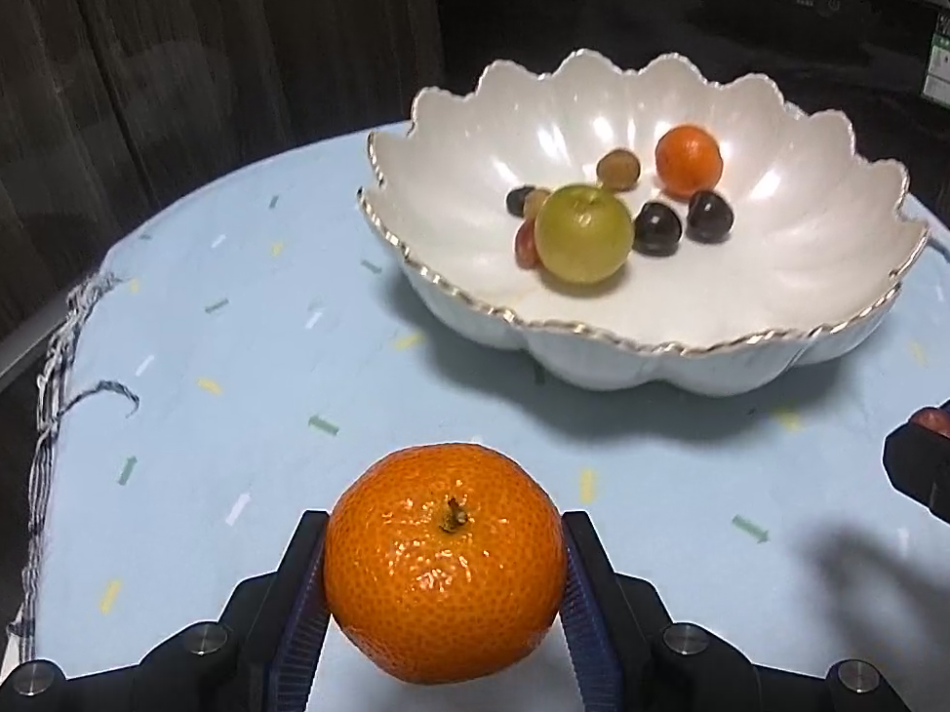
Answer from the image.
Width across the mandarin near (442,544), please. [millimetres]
43 mm

